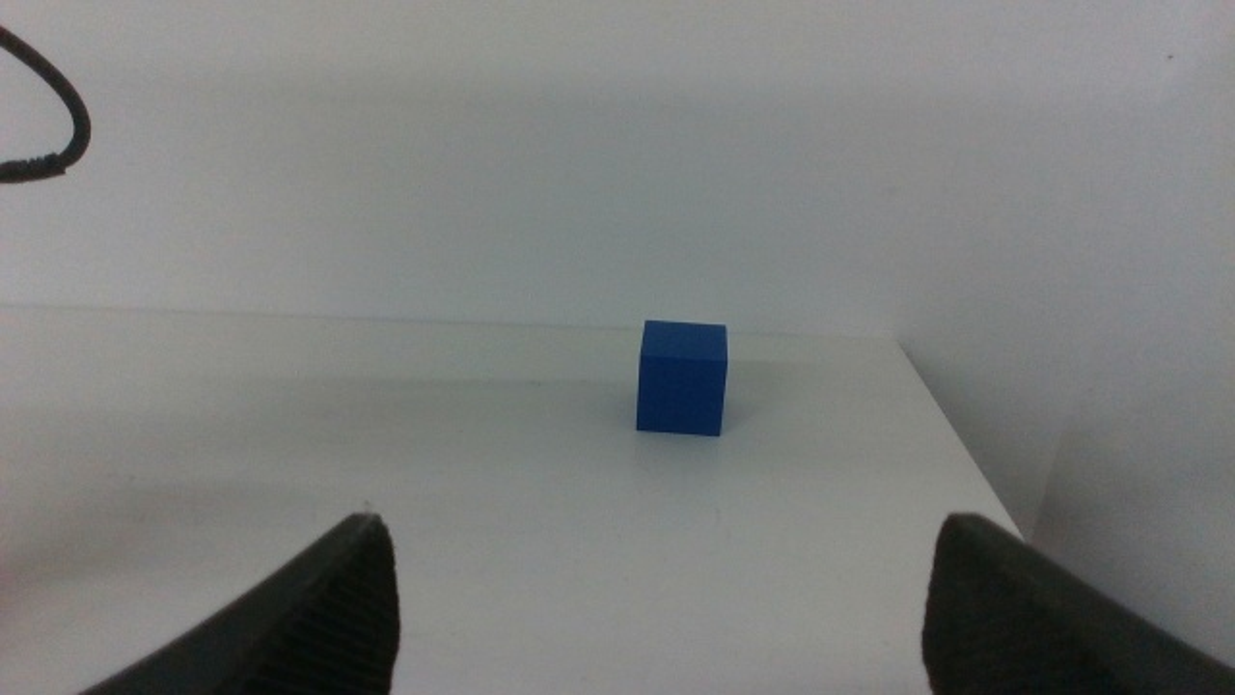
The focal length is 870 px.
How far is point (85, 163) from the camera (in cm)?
60.9
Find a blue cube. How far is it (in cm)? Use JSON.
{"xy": [684, 356], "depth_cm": 49.5}
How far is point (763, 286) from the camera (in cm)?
64.0
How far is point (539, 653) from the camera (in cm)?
35.6
